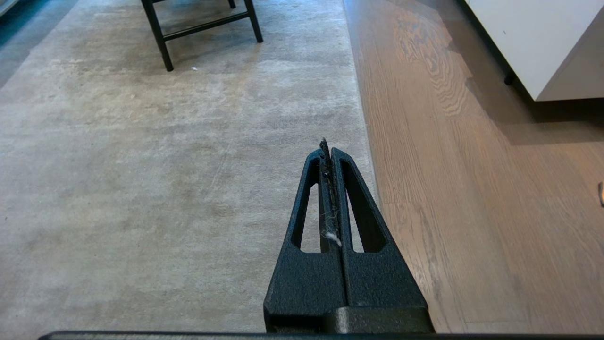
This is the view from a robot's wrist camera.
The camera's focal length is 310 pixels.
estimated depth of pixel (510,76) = 1082 mm
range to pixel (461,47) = 1224 mm
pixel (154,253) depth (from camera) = 785 mm
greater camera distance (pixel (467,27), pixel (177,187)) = Pixel (467,27)
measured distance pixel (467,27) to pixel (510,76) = 368 mm
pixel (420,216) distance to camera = 802 mm
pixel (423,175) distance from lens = 876 mm
